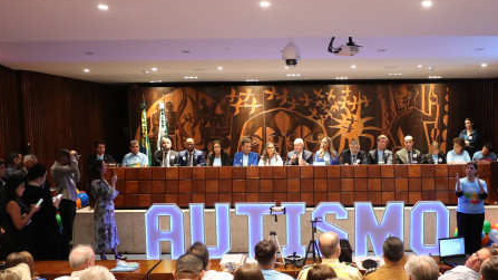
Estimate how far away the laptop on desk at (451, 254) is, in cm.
546.1
